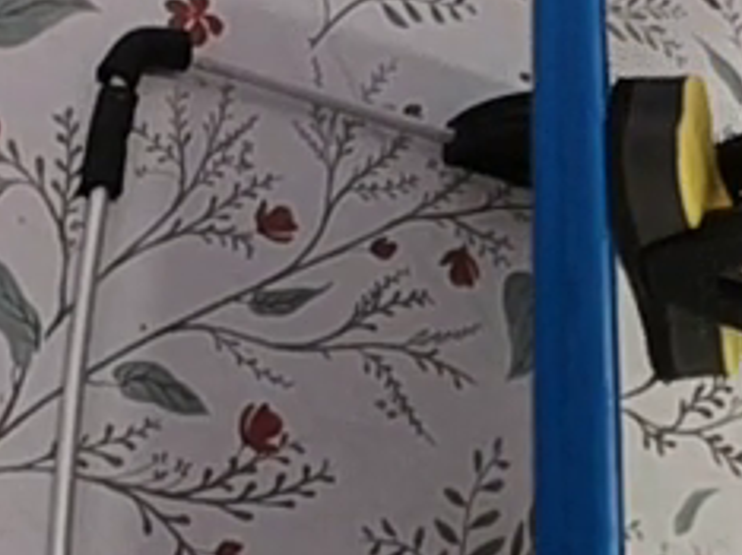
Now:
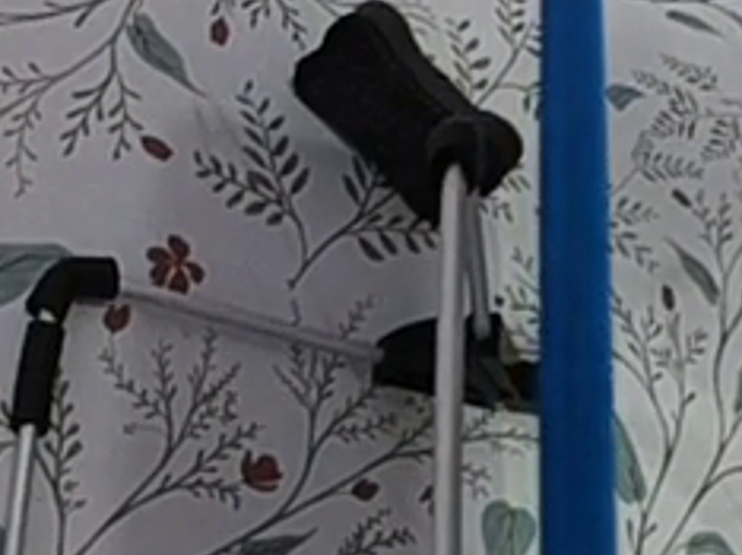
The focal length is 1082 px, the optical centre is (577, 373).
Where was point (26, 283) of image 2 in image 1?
[45, 30]
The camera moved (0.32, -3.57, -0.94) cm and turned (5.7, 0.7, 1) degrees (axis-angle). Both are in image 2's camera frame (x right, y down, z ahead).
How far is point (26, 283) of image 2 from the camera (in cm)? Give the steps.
Match in image 1: (45, 30)
Lens distortion: too large to triangulate
Depth ~ 24.6 cm
